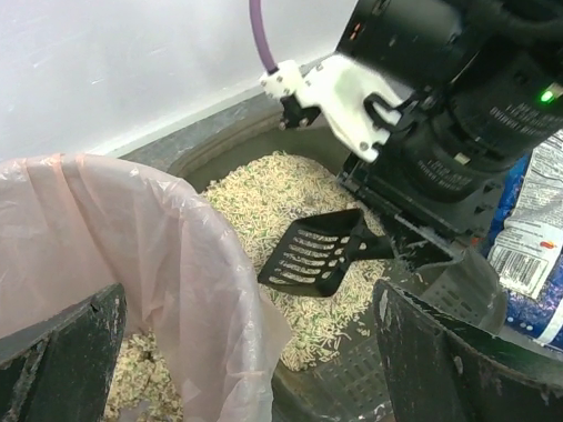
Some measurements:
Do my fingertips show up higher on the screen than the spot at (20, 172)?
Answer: No
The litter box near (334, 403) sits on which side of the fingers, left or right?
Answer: Right
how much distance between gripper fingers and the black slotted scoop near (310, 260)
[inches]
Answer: 12.3 inches
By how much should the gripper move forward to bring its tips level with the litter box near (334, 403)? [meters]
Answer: 0.049 meters
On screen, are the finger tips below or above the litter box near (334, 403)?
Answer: Above
